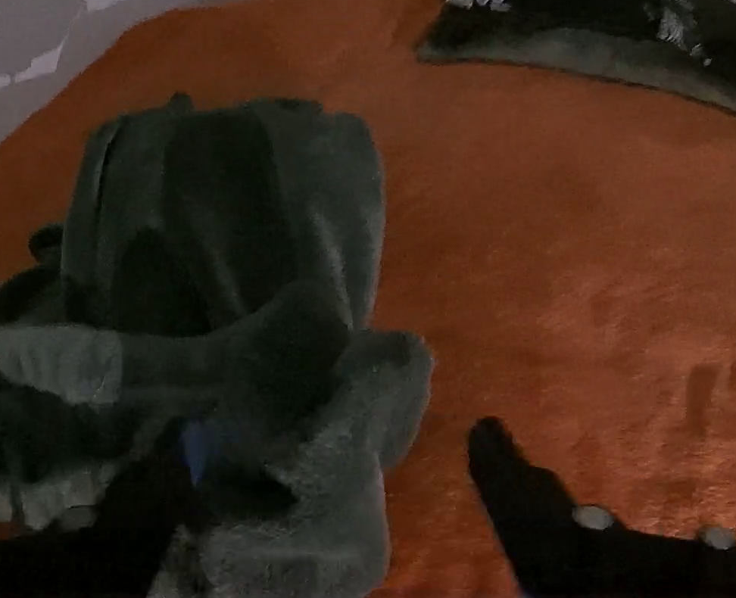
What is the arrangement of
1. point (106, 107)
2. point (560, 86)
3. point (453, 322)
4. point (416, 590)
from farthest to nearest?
point (106, 107), point (560, 86), point (453, 322), point (416, 590)

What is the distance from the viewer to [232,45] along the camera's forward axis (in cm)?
66.9

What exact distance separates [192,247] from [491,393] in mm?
190

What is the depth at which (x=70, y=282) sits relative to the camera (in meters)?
0.235

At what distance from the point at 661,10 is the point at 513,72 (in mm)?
227

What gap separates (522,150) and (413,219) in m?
0.133

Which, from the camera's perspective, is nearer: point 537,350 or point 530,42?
point 537,350

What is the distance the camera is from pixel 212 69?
62.5 centimetres

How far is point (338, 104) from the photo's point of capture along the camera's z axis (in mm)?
490

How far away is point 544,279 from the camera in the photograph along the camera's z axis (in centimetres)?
30.8

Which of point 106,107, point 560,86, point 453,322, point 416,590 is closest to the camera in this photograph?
point 416,590

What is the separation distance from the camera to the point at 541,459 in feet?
0.786

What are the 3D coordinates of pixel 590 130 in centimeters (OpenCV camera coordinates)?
(22.0, -16.3, 39.8)

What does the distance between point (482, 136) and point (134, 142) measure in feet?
0.998

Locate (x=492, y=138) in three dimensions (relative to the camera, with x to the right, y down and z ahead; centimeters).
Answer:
(11.9, -15.0, 41.0)

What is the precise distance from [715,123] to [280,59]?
574 millimetres

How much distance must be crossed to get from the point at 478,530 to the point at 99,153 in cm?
31.7

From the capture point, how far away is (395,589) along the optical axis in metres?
0.208

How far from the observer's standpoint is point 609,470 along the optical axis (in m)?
0.227

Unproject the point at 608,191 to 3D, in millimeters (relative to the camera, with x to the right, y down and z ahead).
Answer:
(203, -89, 348)

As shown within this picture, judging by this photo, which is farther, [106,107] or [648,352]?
[106,107]

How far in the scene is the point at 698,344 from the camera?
0.257m

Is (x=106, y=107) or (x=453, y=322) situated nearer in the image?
(x=453, y=322)
